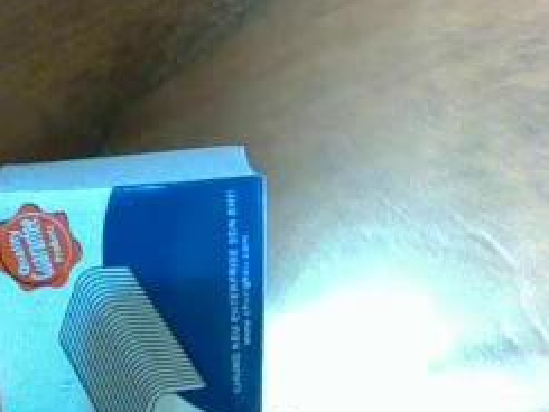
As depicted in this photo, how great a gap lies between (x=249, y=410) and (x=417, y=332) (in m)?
0.041

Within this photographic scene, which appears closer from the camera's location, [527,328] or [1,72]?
[1,72]

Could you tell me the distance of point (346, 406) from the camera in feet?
0.386

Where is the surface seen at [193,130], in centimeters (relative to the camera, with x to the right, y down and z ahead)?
(-1.2, -1.1, 10.2)

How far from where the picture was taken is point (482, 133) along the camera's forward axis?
11.1cm

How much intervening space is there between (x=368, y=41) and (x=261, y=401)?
51mm

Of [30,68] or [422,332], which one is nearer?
[30,68]

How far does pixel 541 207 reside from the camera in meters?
0.115

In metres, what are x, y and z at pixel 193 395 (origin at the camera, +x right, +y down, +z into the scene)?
(-0.009, 0.021, 0.081)

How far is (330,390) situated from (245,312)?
4.2 centimetres

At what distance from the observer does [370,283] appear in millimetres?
113

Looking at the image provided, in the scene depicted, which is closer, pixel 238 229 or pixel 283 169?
pixel 238 229

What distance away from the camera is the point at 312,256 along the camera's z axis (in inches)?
4.34

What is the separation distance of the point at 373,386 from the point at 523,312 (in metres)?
0.025

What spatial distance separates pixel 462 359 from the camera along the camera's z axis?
0.391 feet

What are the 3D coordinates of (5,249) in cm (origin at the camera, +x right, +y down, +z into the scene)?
(-2.8, 0.5, 7.4)

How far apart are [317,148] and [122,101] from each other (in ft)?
0.093

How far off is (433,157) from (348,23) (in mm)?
23

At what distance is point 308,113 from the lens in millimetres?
105

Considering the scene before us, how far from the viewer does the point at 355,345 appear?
0.378 feet

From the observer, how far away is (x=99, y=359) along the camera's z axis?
78 mm
